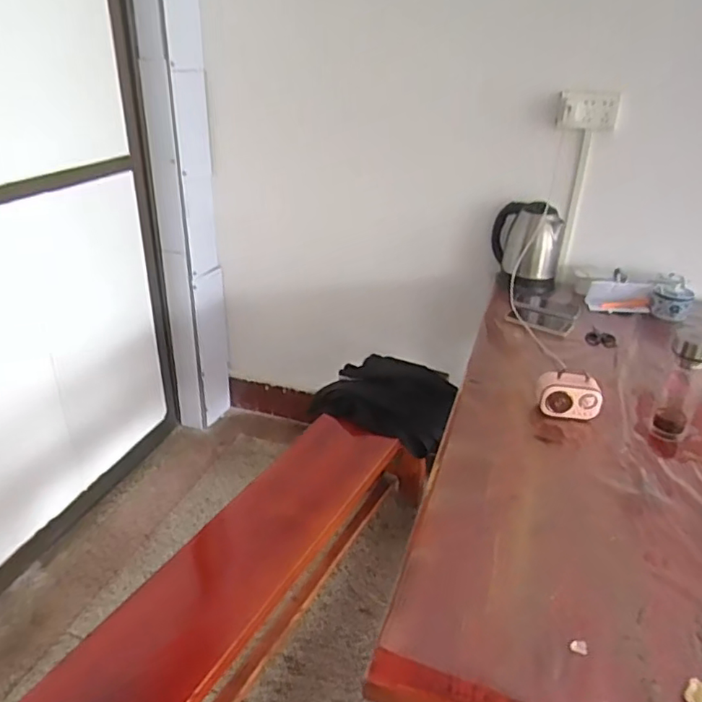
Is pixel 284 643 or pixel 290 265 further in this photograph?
pixel 290 265

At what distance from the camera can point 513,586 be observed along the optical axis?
0.738 meters

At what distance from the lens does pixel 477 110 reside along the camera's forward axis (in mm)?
1652

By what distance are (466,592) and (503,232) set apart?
1.188 meters

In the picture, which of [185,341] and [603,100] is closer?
[603,100]

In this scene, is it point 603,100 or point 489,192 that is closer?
point 603,100

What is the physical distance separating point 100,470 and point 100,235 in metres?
0.778

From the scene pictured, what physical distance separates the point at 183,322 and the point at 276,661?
1.166 meters

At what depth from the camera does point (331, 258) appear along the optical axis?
2.062m

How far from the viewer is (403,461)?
1.925 m

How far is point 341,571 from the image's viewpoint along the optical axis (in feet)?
5.604

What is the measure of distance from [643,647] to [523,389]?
0.607m

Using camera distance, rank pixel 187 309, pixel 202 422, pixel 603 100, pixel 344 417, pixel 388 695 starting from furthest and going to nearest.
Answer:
pixel 202 422
pixel 187 309
pixel 344 417
pixel 603 100
pixel 388 695

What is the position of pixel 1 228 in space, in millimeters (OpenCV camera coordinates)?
(-845, -296, 1399)

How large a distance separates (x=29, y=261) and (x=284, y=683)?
1229 mm

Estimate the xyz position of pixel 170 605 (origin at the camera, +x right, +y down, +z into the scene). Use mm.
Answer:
(-363, 513, 1168)

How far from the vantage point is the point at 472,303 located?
1789mm

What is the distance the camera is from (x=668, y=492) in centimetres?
93.5

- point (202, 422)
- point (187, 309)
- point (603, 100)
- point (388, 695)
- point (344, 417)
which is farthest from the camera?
point (202, 422)

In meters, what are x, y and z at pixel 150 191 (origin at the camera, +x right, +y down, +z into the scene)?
(-0.643, -0.511, 1.858)

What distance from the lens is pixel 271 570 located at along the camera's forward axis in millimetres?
1322

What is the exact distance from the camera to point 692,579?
0.760 m

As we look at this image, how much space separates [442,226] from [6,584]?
161.7 cm
